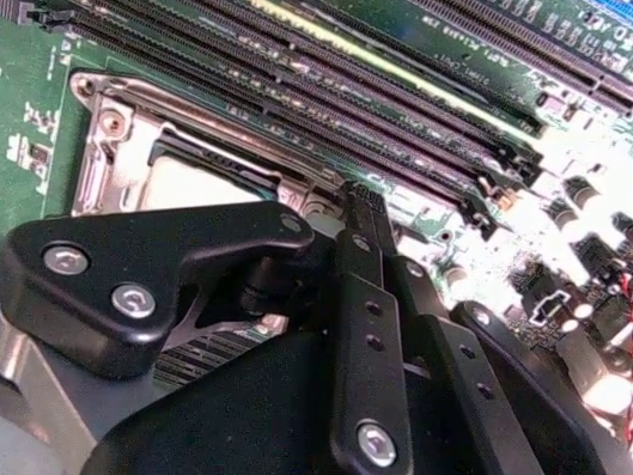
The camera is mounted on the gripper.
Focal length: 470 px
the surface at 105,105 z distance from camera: 144 mm.
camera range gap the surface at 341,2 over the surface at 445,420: 49 mm.
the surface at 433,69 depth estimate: 137 mm.
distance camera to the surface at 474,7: 120 mm.
